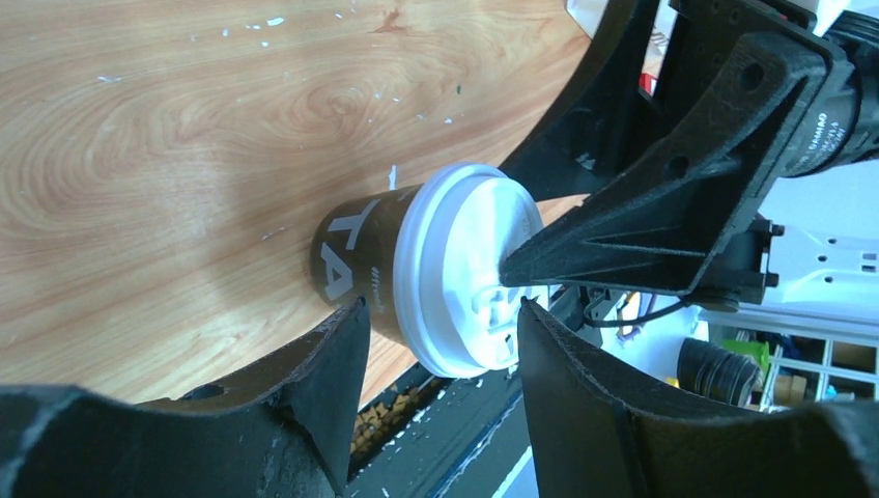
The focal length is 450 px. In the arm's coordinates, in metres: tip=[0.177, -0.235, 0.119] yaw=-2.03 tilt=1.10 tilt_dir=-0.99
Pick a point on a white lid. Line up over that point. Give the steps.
White lid: at (471, 220)
Going straight down, the gripper lands at: (412, 301)
Gap right in the picture ≈ 0.020 m
Gap up in the picture ≈ 0.029 m
Picture right, in the arm's axes = (cos(yaw), sin(yaw)) = (cos(-2.03), sin(-2.03)) = (-0.443, -0.896)
Picture up, in the arm's axes = (-sin(yaw), cos(yaw)) = (0.896, -0.443)
Move = gap right · picture right + gap up · picture up = 0.020 · (-0.443, -0.896) + 0.029 · (0.896, -0.443) = (0.017, -0.031) m
New position = tip + move = (0.177, -0.235) + (0.017, -0.031) = (0.194, -0.266) m
Length of the move = √(0.017² + (-0.031)²) = 0.035 m
Lined up before moving (within 0.02 m)? 0.035 ≥ 0.02, so no
